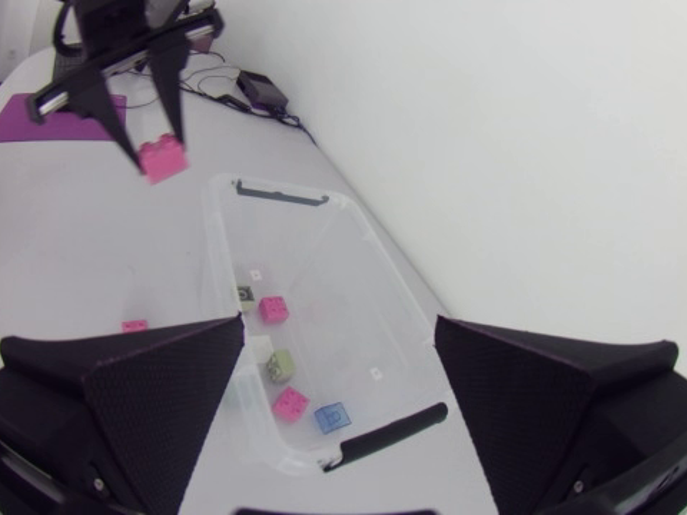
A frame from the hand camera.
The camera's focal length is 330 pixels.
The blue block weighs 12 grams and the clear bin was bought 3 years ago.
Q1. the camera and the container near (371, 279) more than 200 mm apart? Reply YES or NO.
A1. YES.

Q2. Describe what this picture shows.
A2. A robot gripper holds a pink brick above a white table, near a clear bin with a few coloured blocks inside.

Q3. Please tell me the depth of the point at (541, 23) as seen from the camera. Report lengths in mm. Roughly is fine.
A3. 431 mm.

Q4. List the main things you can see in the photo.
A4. Plastic bin, toy bricks, robot grippers, cables, purple mat

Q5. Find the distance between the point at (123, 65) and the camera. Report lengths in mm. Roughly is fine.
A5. 161 mm.

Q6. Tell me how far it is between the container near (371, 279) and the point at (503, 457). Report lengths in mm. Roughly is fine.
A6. 309 mm.

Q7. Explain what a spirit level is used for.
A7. A spirit level is used to check whether a surface is perfectly horizontal or vertical.

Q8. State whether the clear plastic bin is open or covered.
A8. The clear plastic bin is open.

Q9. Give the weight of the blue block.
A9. The blue block weighs 12 grams.

